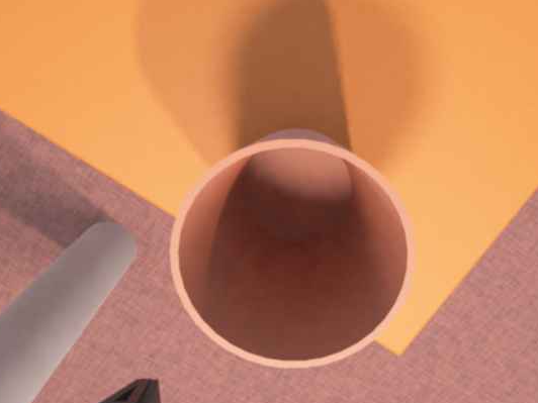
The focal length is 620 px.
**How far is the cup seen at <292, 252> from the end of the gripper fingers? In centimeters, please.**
~21.7 centimetres

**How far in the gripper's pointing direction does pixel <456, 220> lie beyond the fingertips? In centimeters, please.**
~22.7 centimetres

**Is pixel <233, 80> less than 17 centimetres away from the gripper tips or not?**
no

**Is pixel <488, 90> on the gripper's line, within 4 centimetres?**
no

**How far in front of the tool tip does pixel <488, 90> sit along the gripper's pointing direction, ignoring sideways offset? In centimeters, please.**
~22.8 centimetres

